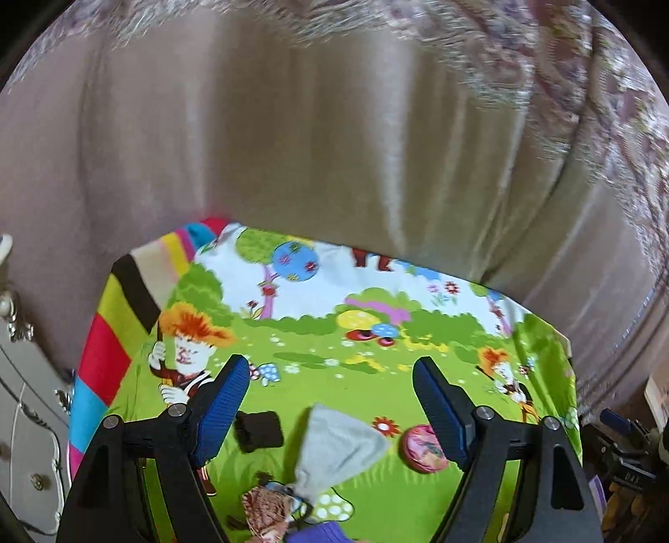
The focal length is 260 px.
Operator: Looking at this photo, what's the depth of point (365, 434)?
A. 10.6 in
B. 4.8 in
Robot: A
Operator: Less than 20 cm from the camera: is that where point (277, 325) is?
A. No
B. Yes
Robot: A
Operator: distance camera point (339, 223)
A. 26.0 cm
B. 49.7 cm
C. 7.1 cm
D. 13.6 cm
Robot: B
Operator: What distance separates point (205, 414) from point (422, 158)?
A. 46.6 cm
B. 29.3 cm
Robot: A
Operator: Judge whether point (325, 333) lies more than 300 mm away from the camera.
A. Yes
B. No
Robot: A
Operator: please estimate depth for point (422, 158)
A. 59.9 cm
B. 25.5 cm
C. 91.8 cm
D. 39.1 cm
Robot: D
